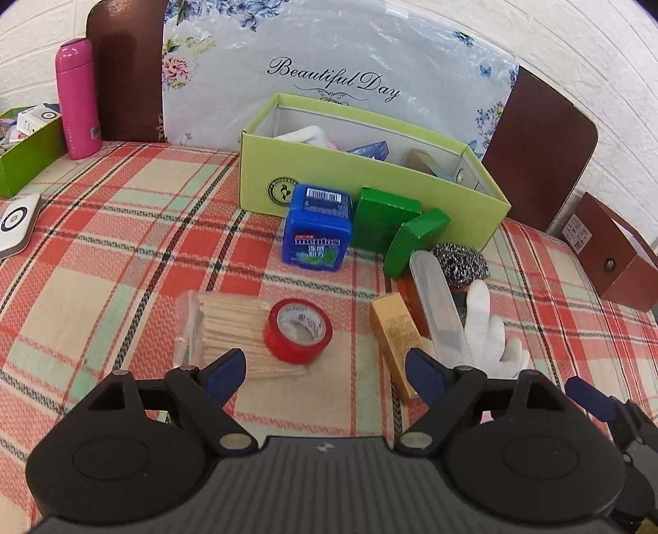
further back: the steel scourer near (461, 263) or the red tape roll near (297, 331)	steel scourer
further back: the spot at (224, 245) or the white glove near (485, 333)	spot at (224, 245)
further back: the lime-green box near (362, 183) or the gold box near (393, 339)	lime-green box
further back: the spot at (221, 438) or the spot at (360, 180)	spot at (360, 180)
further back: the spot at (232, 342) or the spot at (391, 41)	spot at (391, 41)
